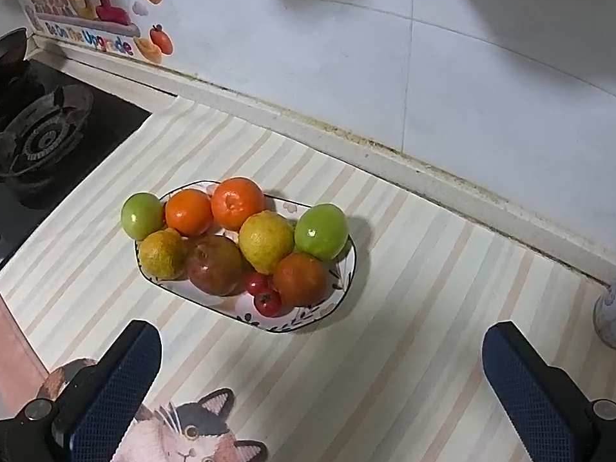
Estimate the brown fruit seen at (299, 278)'s real width, not how big it looks in the image. A rough figure will do.
5 cm
From this vantage point, how far off is the small red fruit seen at (267, 301)? A rough figure will do.
40 cm
how far is it the brown fruit seen at (299, 278) to the small red fruit seen at (267, 301)
A rough figure will do.
5 cm
In this picture, how far from the camera is the brown fruit seen at (299, 278)? A rough figure will do.
38 cm
